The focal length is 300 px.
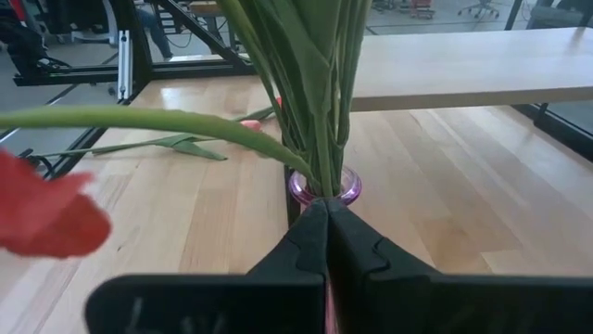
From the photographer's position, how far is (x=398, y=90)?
0.744 ft

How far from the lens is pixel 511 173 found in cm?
38.2

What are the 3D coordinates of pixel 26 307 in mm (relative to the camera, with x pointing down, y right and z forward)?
(115, -217, 239)

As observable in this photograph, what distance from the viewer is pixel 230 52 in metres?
0.682

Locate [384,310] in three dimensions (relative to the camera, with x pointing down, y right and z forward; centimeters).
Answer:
(2.6, 1.6, 5.3)

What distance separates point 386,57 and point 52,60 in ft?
2.462

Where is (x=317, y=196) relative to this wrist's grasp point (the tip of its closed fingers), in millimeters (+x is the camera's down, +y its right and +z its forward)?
(-5, -1, 20)

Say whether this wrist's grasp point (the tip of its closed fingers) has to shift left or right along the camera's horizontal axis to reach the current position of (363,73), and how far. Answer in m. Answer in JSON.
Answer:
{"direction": "right", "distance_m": 0.048}

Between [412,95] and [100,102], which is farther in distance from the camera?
[100,102]

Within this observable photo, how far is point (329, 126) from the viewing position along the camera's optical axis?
4.25 inches

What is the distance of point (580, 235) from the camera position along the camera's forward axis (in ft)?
0.977

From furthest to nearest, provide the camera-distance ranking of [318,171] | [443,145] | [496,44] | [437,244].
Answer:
1. [443,145]
2. [496,44]
3. [437,244]
4. [318,171]

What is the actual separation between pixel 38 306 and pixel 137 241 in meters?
0.084

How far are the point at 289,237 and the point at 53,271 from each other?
0.984ft

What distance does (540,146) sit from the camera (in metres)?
0.435

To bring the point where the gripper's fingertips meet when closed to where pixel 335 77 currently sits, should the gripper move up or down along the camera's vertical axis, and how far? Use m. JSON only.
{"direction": "up", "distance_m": 0.047}

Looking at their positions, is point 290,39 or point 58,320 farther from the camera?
point 58,320

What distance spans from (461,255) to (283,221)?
17.5 cm

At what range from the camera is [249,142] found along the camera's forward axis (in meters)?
0.083

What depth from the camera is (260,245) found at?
290mm

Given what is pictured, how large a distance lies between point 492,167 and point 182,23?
0.658m

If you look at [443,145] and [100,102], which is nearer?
[443,145]

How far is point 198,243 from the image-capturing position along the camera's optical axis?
0.292 m

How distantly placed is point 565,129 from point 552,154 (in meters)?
0.061

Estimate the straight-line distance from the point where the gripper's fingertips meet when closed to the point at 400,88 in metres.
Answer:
0.160

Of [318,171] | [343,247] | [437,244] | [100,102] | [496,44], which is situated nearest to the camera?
[343,247]

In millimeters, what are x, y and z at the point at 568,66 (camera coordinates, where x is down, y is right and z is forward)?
(-89, 247, 268)
